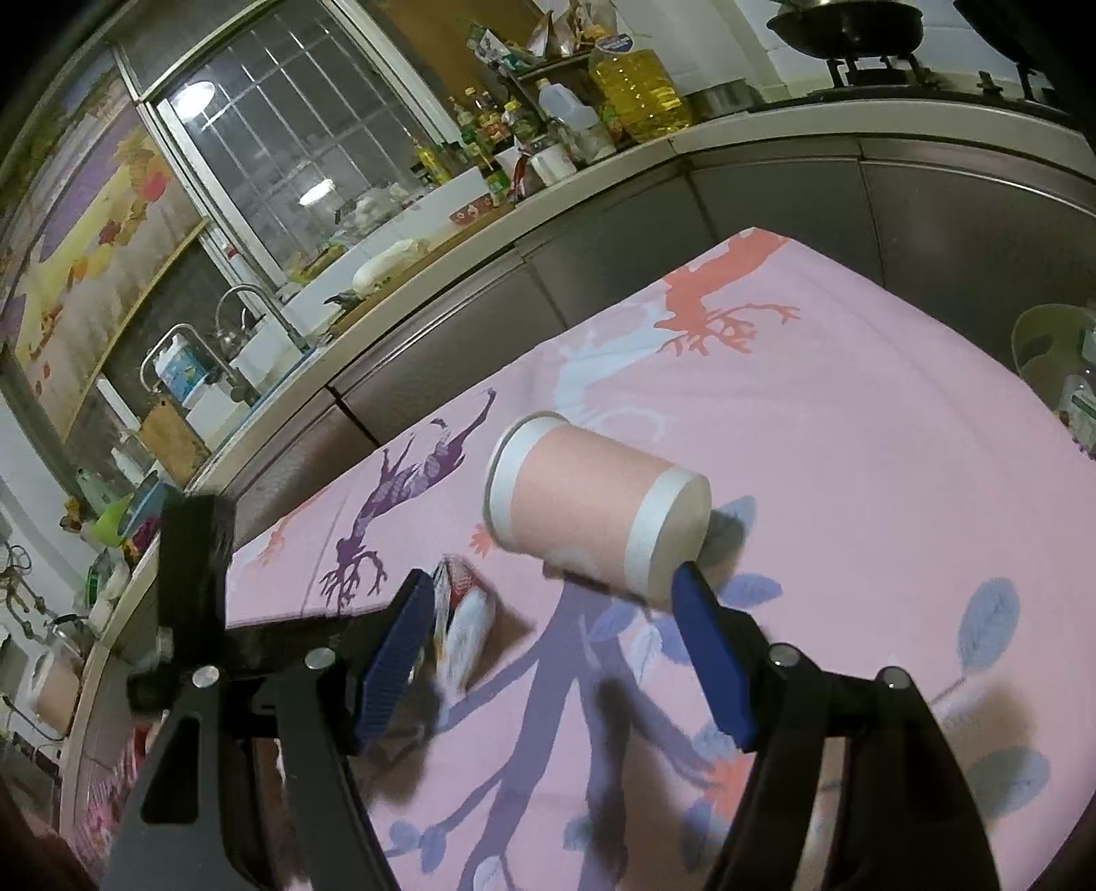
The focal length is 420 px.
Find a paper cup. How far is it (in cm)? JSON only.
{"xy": [607, 512], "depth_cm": 14.7}
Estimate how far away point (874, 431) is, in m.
0.16
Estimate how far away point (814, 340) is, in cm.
21.7
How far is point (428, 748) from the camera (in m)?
0.17
